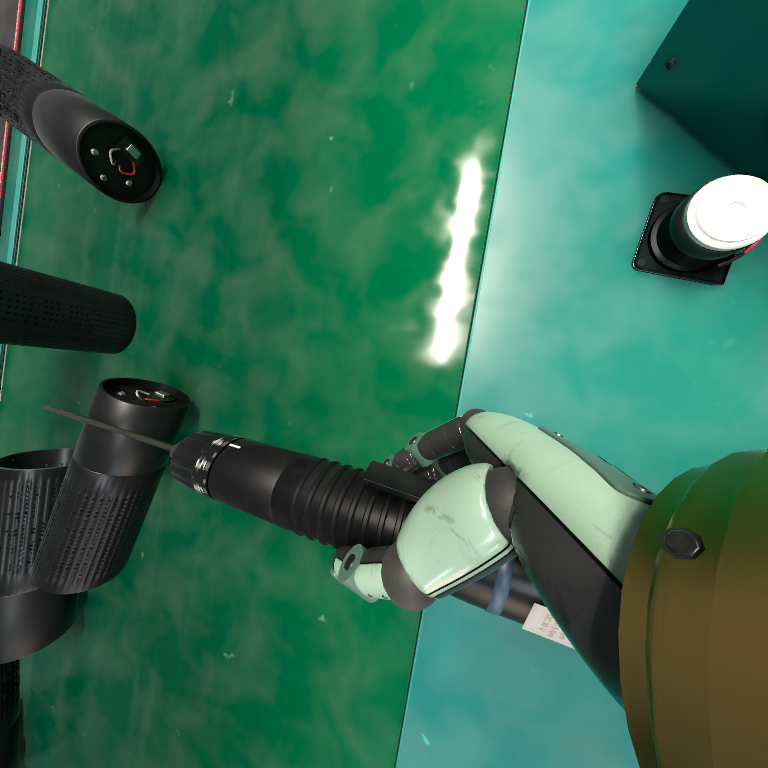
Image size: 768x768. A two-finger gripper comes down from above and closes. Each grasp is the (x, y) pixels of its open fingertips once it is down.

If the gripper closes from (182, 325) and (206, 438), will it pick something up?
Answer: No

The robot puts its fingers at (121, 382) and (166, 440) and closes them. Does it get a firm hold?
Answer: No

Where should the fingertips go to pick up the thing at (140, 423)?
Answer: [[126, 443], [161, 377]]

